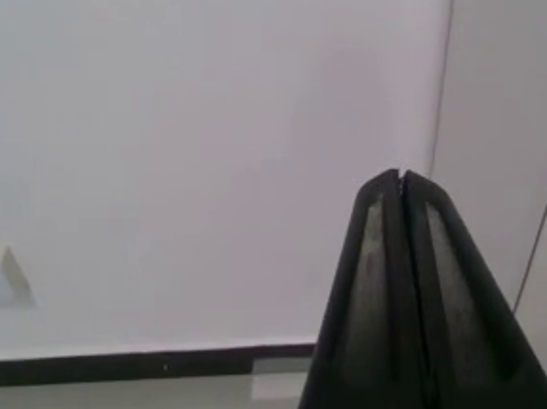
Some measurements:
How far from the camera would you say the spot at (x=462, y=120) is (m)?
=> Roughly 0.587 m from the viewpoint.
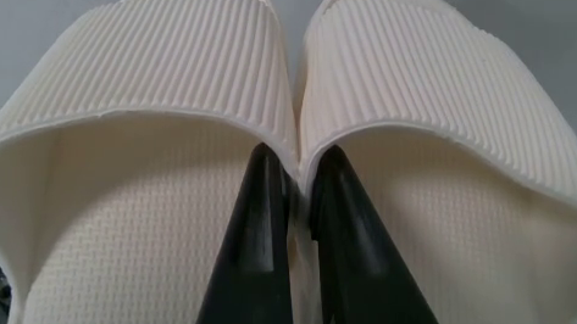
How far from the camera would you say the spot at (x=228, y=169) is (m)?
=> Roughly 0.131 m from the viewpoint.
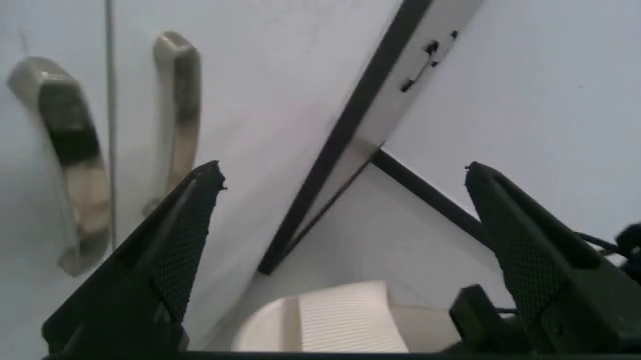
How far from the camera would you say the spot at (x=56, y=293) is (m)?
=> Roughly 0.169 m from the viewpoint.
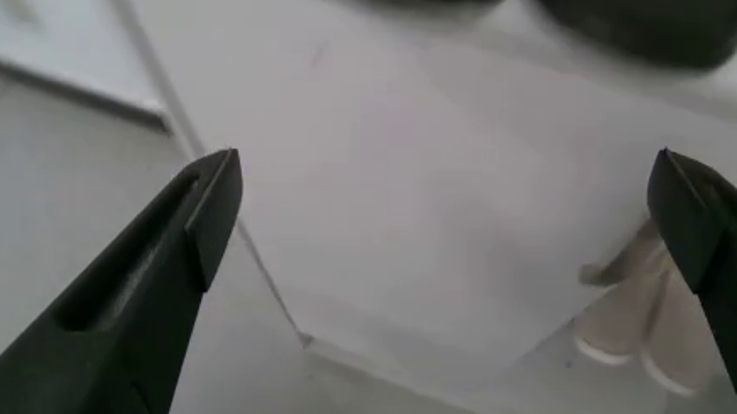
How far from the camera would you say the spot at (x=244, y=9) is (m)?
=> Roughly 0.210 m from the viewpoint.
